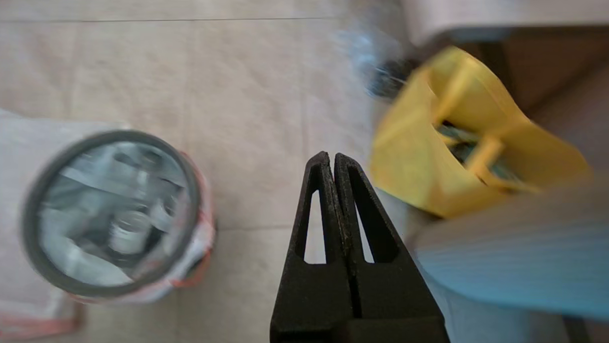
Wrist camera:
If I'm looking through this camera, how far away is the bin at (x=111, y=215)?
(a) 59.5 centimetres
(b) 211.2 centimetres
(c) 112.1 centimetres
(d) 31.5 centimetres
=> a
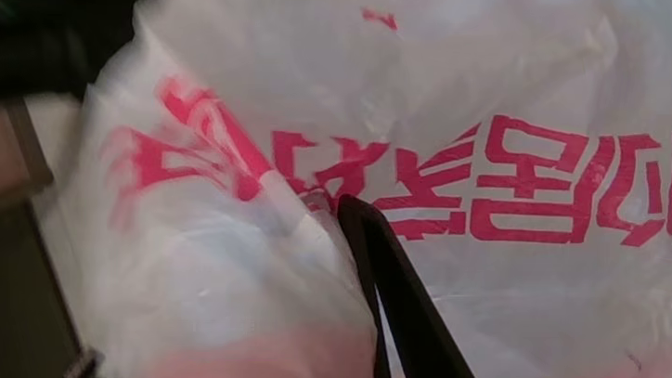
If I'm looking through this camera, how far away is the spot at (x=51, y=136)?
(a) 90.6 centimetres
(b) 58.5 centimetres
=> a
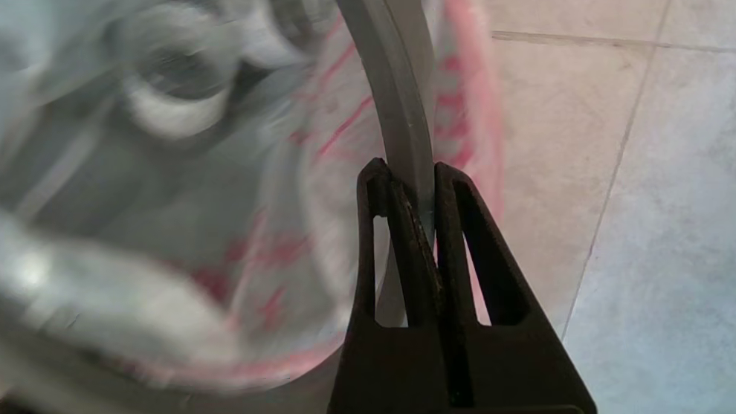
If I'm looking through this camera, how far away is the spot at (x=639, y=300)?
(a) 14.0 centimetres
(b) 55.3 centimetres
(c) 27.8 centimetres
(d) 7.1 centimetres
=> b
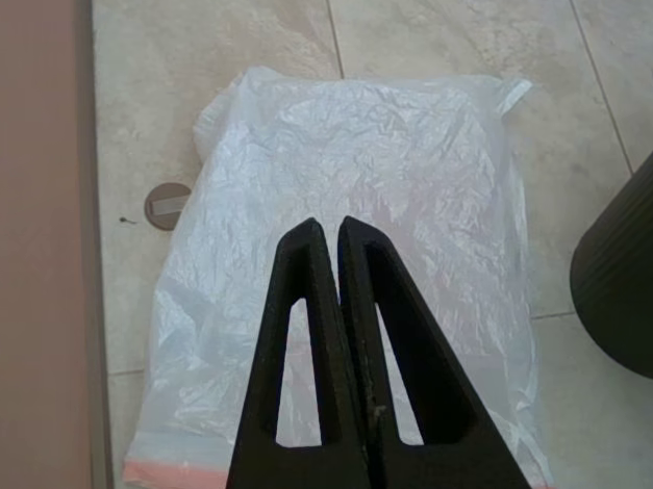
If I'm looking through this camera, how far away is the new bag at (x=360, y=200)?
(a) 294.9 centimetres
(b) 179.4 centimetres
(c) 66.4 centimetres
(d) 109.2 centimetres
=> c
